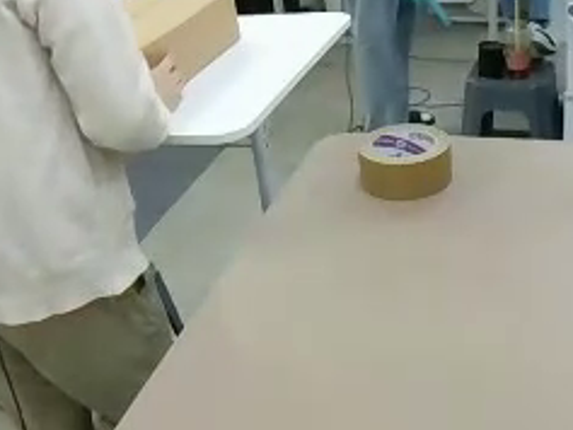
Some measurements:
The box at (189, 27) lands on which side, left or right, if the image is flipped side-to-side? Right.
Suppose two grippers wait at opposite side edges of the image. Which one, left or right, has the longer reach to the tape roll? Left.
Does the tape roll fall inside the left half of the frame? No.
